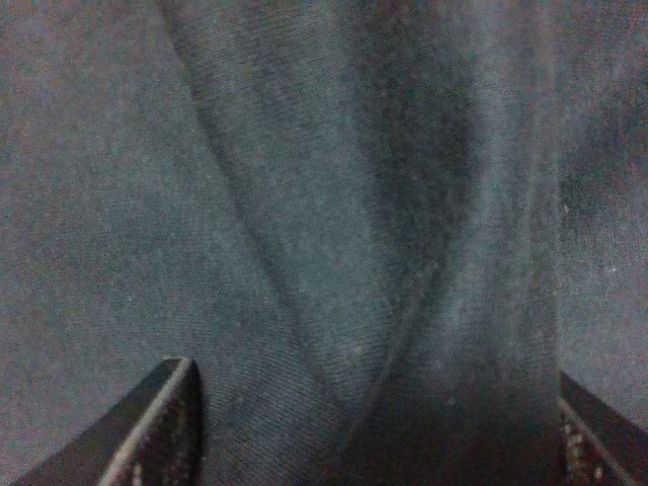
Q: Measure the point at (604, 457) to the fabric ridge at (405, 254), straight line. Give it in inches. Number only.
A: 1.6
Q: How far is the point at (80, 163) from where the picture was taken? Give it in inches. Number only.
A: 4.4
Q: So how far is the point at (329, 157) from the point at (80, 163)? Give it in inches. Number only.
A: 1.8
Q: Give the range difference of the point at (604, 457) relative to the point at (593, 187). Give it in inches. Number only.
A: -1.3
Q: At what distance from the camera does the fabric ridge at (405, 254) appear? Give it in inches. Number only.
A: 4.0
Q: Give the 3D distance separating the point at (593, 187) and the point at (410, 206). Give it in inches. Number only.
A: 1.5
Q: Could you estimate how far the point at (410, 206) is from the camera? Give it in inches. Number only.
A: 4.0
